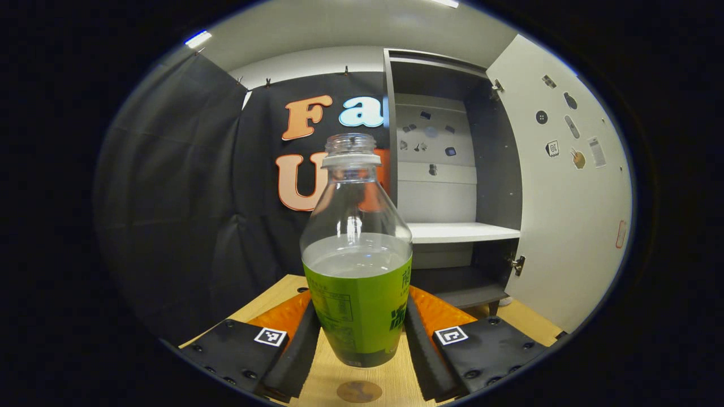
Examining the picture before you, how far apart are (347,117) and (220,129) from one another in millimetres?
698

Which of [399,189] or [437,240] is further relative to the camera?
[399,189]

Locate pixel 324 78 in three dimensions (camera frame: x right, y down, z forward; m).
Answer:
(-0.231, -0.908, 0.855)

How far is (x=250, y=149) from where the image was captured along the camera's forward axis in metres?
0.807

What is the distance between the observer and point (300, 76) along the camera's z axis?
87.4 cm

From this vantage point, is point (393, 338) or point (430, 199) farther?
point (430, 199)

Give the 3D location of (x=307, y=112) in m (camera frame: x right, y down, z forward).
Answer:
(-0.291, -0.570, 0.833)

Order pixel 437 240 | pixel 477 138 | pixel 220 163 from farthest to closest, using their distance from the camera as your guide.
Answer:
pixel 220 163 > pixel 477 138 > pixel 437 240

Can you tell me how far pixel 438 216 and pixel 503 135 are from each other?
1.329 ft

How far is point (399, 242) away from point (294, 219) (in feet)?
2.708

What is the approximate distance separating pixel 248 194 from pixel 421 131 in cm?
89.0

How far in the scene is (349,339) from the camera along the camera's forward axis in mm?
81

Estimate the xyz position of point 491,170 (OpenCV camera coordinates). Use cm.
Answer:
(44.4, -13.3, 49.3)

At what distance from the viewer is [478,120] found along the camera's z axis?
0.528 m

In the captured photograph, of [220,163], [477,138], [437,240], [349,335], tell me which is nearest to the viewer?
[349,335]

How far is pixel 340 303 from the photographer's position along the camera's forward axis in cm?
7.6

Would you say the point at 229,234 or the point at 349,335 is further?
the point at 229,234

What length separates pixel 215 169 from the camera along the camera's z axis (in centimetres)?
66.2

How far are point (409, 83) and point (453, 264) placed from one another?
0.801 metres

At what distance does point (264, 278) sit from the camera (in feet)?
2.717

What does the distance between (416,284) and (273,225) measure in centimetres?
74.0

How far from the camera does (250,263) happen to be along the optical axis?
801mm

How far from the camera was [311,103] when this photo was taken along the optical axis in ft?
2.743
